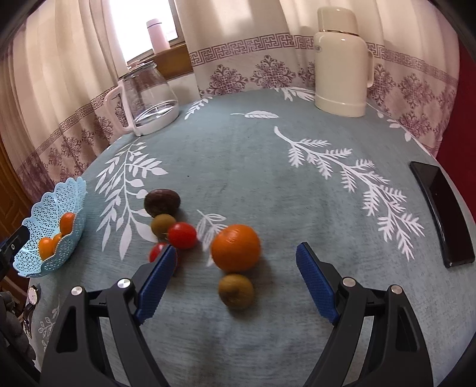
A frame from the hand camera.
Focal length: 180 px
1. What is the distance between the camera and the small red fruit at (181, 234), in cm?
The small red fruit at (181, 234) sits about 15.9 cm away.
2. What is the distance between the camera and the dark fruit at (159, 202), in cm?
The dark fruit at (159, 202) sits about 18.3 cm away.
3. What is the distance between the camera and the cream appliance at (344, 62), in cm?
The cream appliance at (344, 62) sits about 23.4 cm away.
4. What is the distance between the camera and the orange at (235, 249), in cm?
The orange at (235, 249) sits about 12.8 cm away.
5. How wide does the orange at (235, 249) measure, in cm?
Somewhere near 3.8 cm.
